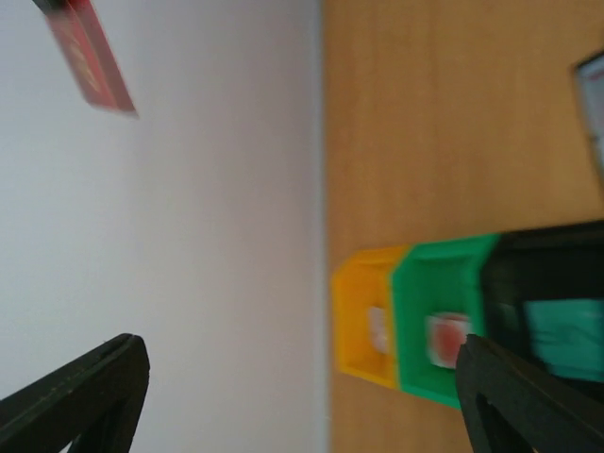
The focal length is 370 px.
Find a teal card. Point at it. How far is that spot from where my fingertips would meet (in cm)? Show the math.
Where the fingertips would meet: at (301, 354), depth ≈ 9.5 cm
Teal card: at (567, 327), depth ≈ 34.5 cm
Forward = object depth - fingertip depth = 34.5 - 9.5 = 25.0 cm
Right of the fingertips ≈ 25.3 cm
Down from the fingertips ≈ 6.4 cm
Distance = √(forward² + right² + down²) = √(25.0² + 25.3² + 6.4²) = 36.1 cm
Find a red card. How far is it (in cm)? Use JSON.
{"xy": [76, 27], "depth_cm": 13.0}
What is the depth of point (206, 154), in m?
0.652
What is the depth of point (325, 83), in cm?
74.8
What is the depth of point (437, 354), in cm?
44.9
